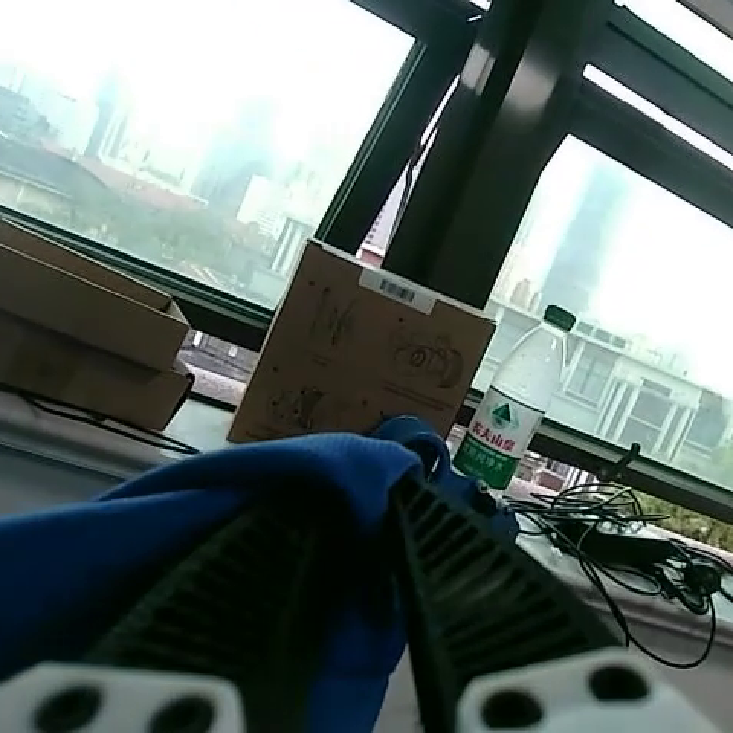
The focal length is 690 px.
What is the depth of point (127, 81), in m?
0.728
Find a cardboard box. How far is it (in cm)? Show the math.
Position in the image: (361, 359)
Edge pixels: (266, 337), (454, 418)
Size in the image = sqrt((454 - 266)^2 + (418 - 337)^2) = 205 px
Physical size ≈ 18.2 cm
Distance from the camera = focal length * physical size / size in the image = 690 * 18.2 / 205 = 61.3 cm
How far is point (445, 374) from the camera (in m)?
0.618
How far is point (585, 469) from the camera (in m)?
0.960
